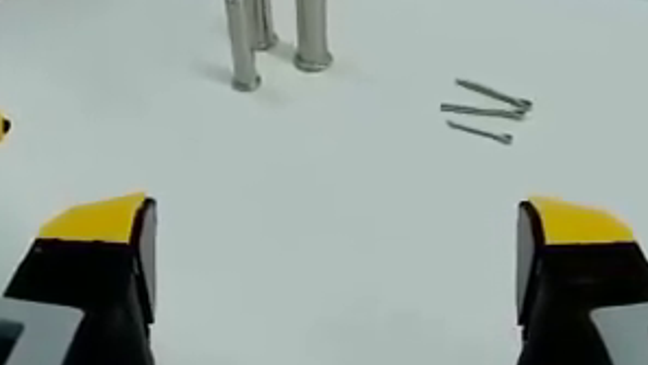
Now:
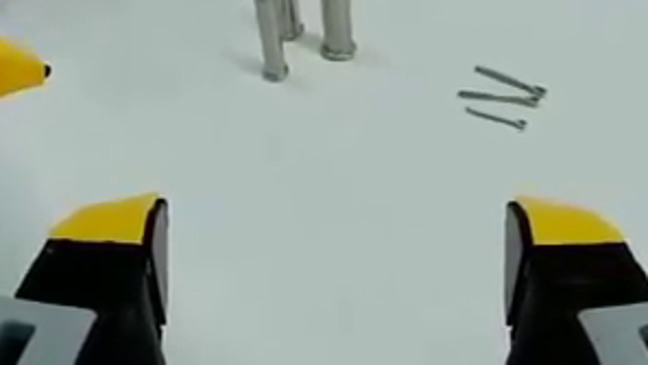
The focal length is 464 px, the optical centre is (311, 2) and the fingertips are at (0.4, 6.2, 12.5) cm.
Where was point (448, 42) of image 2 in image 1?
[430, 54]
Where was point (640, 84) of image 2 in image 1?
[628, 95]
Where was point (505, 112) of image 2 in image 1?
[489, 126]
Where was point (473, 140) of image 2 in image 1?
[457, 154]
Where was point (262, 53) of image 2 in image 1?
[233, 62]
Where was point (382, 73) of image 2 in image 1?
[361, 84]
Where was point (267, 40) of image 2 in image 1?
[238, 48]
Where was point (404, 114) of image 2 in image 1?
[384, 127]
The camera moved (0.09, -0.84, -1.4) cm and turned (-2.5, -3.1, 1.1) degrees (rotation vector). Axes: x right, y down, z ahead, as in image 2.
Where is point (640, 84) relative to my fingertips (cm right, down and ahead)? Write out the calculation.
In image 1: (628, 95)
Lens distortion: too large to triangulate
Depth ~ 26.4 cm
Right of the camera ~ 23.2 cm
Down from the camera ~ 5.8 cm
Offset = (right, down, depth) - fingertips = (23.2, 5.8, 26.4) - (0.4, 6.2, 12.5) = (22.8, -0.4, 13.9) cm
If I closed now, would that point be between the fingertips? no
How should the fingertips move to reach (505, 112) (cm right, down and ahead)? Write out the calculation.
In image 1: (489, 126)
Lens distortion: too large to triangulate
Depth ~ 26.2 cm
Right of the camera ~ 11.9 cm
Down from the camera ~ 6.8 cm
Offset = (right, down, depth) - fingertips = (11.9, 6.8, 26.2) - (0.4, 6.2, 12.5) = (11.5, 0.6, 13.7) cm
If I closed now, would that point be between the fingertips? no
